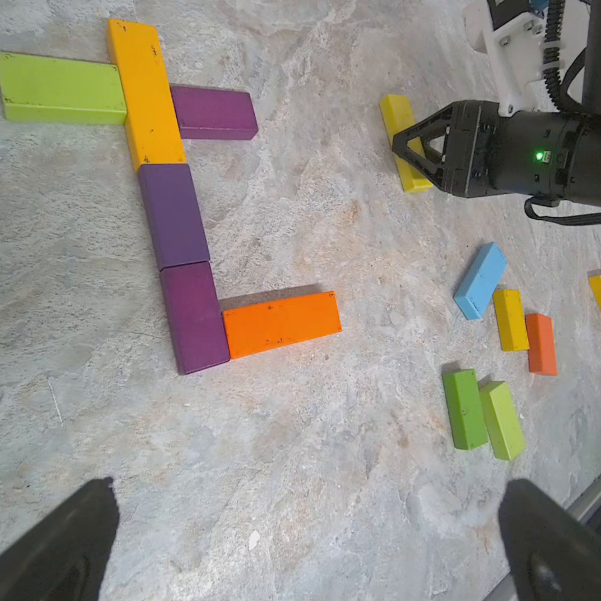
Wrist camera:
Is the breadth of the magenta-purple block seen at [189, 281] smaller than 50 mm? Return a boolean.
true
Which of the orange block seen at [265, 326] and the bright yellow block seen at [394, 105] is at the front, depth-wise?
orange block
